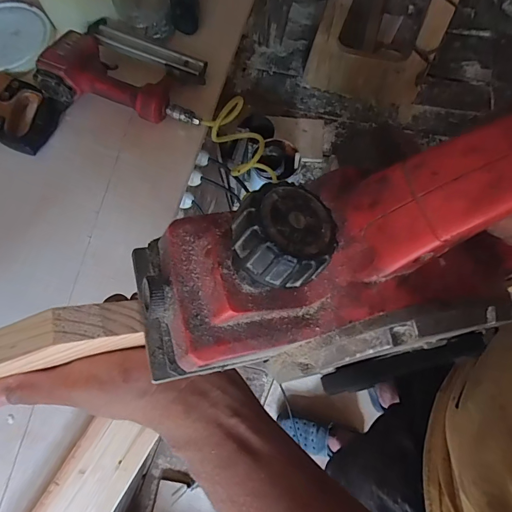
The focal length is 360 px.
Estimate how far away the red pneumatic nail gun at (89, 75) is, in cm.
57.8
